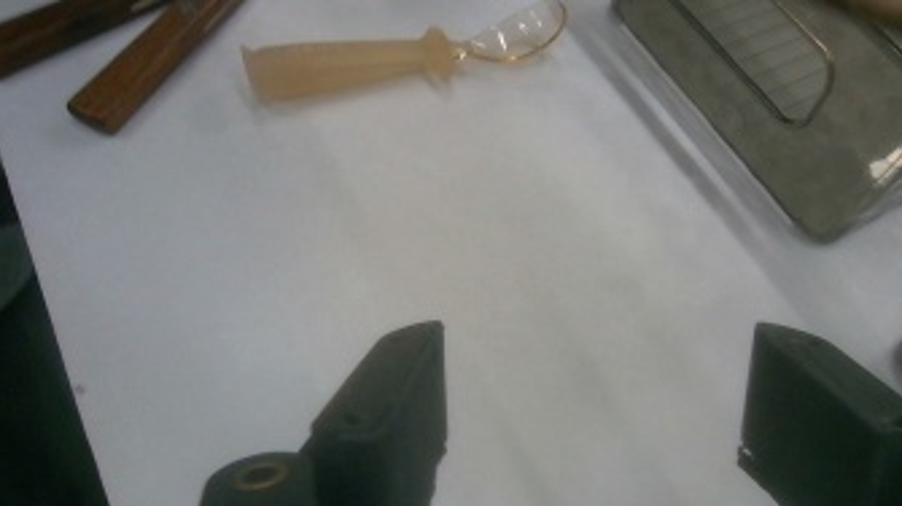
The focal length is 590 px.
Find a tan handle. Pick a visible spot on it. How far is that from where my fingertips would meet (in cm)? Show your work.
Where the fingertips would meet: at (589, 357), depth: about 11.2 cm
Tan handle: at (294, 71), depth: about 22.2 cm
Ahead = object depth - fingertip depth = 22.2 - 11.2 = 11.0 cm
Right of the fingertips: about -10.3 cm
Down from the fingertips: about -10.3 cm
Total distance = sqrt(ahead^2 + right^2 + down^2) = sqrt(11.0^2 + (-10.3)^2 + (-10.3)^2) = 18.3 cm
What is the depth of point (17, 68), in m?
0.224
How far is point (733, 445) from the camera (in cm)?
19.2
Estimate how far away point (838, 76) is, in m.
0.180
